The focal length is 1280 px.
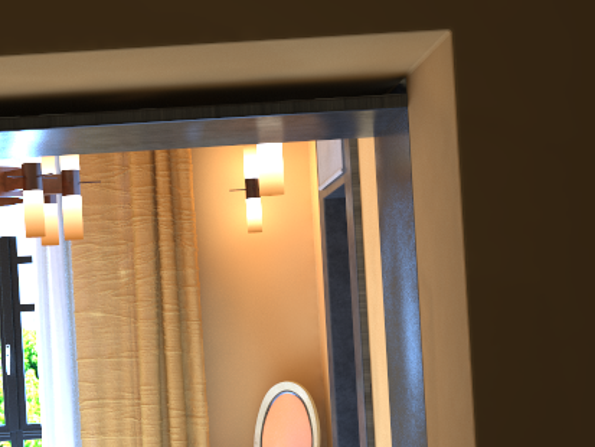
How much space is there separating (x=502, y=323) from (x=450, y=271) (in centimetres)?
21

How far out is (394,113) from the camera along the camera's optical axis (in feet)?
11.9

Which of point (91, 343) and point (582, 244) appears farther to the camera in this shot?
point (91, 343)

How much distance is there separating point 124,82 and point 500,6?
38.4 inches

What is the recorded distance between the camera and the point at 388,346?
4.04m

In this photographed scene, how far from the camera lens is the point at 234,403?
25.2ft

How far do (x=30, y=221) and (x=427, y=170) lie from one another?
2.52m

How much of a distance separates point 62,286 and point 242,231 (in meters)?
1.14

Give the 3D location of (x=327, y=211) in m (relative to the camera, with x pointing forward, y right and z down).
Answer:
(6.99, 0.16, -0.06)

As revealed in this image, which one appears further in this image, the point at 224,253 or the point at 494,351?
the point at 224,253

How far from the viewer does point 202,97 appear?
3665 millimetres

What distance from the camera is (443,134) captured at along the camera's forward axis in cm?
314

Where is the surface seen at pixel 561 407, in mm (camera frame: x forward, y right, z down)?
(2972, 598, 421)

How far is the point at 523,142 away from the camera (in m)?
3.01

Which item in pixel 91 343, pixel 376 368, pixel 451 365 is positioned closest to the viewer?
pixel 451 365

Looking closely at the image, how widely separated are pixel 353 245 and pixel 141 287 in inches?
75.2

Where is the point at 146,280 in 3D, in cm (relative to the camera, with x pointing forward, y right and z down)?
(744, -88, 33)

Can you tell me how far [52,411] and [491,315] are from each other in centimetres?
498

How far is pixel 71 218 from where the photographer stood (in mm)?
5733

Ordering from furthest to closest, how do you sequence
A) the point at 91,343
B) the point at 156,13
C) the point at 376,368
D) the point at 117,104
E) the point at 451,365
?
the point at 91,343 > the point at 376,368 > the point at 117,104 > the point at 451,365 > the point at 156,13

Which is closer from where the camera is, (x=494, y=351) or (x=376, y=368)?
(x=494, y=351)

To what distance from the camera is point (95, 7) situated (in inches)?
115

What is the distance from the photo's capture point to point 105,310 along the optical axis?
749 centimetres
